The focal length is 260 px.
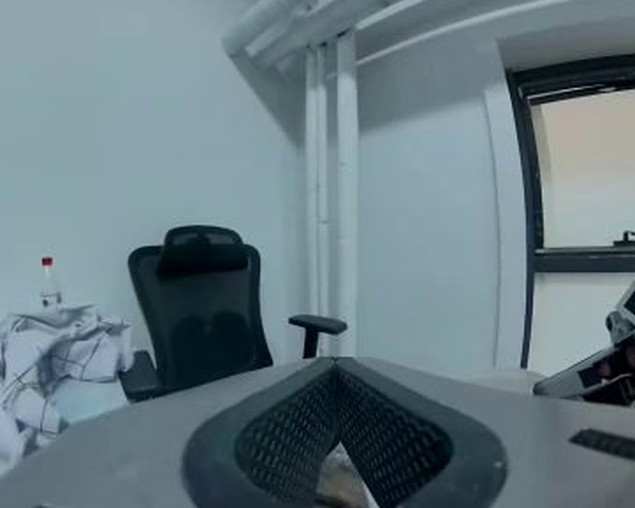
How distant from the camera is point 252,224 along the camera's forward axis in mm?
1257

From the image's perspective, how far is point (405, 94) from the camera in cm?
102.8

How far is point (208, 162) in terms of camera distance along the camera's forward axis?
1.065m

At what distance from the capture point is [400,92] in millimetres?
1043

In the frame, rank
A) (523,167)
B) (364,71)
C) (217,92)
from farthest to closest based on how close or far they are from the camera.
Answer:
(364,71) → (217,92) → (523,167)

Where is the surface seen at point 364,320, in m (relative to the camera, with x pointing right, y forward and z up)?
(0.227, 1.259, -0.325)

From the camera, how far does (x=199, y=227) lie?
94.6 cm

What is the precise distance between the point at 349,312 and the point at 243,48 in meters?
1.338

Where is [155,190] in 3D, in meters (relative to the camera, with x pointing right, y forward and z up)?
(-0.618, 0.910, 0.231)

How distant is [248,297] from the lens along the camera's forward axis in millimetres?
1072

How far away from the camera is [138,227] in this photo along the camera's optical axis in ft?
2.859

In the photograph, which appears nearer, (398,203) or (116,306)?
(116,306)

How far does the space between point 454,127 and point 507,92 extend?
9.74 inches

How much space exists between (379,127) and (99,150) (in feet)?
3.763

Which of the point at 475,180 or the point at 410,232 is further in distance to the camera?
the point at 410,232

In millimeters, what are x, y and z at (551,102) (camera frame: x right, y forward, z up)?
(1067, 846, 671)

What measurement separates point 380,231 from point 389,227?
4.7cm

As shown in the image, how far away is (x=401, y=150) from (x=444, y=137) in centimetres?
19.2

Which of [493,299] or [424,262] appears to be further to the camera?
[424,262]

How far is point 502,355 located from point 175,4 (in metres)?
2.019

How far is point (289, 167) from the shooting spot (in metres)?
1.420

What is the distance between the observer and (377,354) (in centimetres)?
122.2

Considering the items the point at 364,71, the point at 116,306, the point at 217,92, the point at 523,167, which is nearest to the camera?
the point at 116,306
